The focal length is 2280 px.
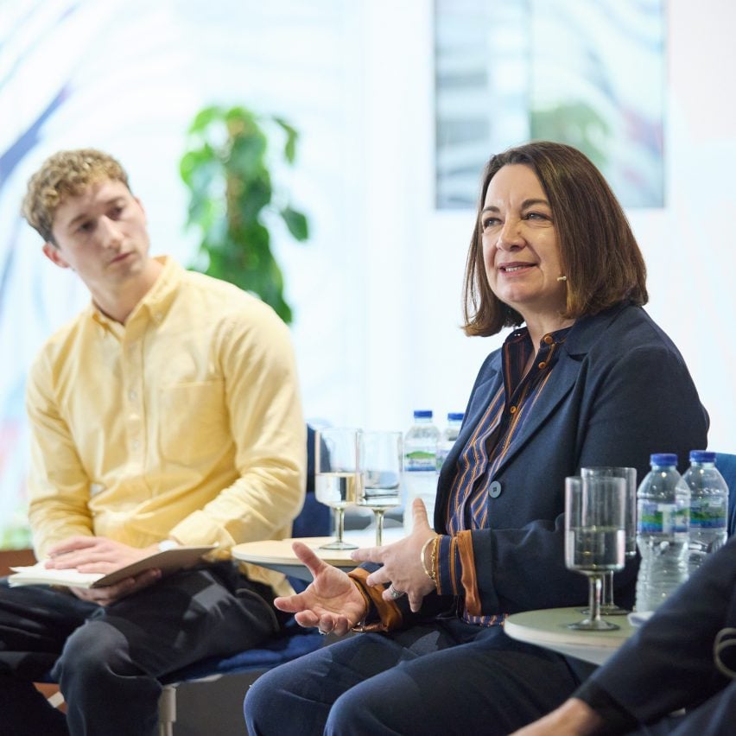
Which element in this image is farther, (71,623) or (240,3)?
(240,3)

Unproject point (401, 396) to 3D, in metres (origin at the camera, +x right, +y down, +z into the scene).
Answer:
(0.16, 0.14, 10.75)

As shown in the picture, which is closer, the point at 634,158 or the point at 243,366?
the point at 243,366

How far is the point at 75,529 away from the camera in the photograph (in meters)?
6.04

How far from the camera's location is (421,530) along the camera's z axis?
3852mm

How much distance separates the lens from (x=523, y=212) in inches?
169

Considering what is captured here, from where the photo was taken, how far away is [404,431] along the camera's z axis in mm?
10445

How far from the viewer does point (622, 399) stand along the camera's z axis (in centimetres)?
369

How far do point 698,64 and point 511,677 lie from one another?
6.77m

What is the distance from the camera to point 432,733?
358cm

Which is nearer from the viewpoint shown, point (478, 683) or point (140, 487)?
point (478, 683)

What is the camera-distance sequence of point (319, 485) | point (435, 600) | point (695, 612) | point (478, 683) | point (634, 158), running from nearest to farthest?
point (695, 612)
point (478, 683)
point (435, 600)
point (319, 485)
point (634, 158)

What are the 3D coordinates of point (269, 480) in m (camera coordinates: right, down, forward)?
(-0.24, 0.28, 5.63)

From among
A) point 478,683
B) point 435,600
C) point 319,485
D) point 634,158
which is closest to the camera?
point 478,683

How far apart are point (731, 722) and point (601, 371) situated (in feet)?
4.29

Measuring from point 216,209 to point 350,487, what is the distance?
17.1 ft

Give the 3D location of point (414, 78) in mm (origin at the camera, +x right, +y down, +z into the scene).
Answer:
(216, -1356, 10664)

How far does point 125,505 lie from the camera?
6039mm

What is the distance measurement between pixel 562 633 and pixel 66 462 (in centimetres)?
330

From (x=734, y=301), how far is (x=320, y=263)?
2345 mm

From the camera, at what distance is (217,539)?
216 inches

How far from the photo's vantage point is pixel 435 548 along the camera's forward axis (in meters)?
3.76

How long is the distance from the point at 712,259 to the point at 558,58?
4.09 feet
